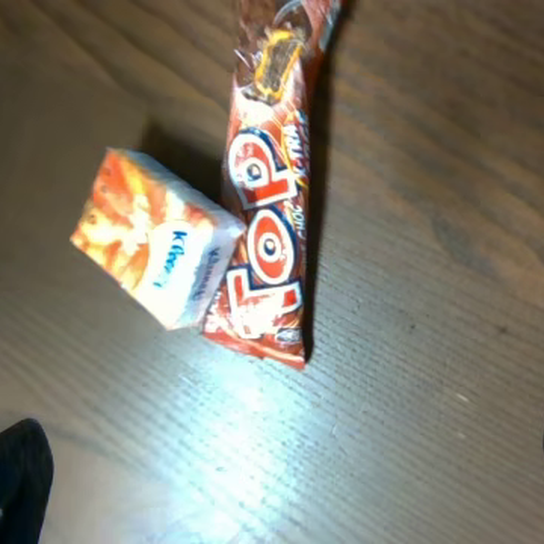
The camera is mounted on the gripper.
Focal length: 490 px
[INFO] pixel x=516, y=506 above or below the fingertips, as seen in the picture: Below.
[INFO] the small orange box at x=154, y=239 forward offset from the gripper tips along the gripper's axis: 4.8 in.
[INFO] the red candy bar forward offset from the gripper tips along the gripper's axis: 5.0 in.
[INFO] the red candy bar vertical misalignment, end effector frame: 0.3 in up.
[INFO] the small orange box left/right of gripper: Left.
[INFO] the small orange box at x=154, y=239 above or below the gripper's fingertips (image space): Above.
